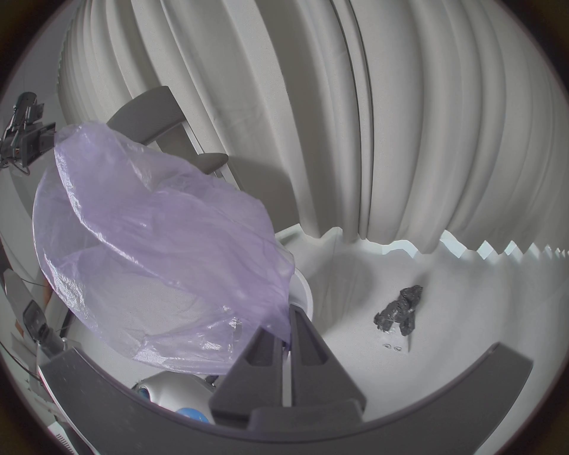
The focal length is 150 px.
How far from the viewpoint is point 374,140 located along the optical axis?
0.957 feet

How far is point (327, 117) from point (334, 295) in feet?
1.74

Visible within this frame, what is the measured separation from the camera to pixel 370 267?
49.2 centimetres

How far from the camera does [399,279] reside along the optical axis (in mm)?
426

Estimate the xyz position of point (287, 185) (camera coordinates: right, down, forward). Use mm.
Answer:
(8, -163, 572)

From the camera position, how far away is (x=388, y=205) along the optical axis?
391mm

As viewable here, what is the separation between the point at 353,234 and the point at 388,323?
0.32 meters

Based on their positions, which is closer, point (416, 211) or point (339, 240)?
point (416, 211)

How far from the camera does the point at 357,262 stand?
520mm

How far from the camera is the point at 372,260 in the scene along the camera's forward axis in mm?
508

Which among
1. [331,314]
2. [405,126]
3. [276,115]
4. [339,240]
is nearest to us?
[405,126]

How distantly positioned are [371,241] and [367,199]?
0.19 metres

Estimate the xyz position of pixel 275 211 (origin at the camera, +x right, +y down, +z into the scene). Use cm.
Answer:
(-4.1, -7.0, 63.4)

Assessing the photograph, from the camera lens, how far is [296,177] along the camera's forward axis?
1.540 ft

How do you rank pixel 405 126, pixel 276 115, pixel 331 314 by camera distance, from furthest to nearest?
pixel 331 314, pixel 276 115, pixel 405 126

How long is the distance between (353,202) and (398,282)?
1.020ft

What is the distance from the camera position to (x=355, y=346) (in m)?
0.34

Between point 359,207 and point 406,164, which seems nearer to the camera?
point 406,164

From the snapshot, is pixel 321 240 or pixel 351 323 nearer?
pixel 351 323

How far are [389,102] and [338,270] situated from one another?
50.9 centimetres

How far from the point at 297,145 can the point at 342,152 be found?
118 mm

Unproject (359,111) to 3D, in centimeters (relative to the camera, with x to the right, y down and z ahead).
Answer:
(16.0, -25.2, 26.1)

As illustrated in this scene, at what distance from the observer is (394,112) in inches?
8.85
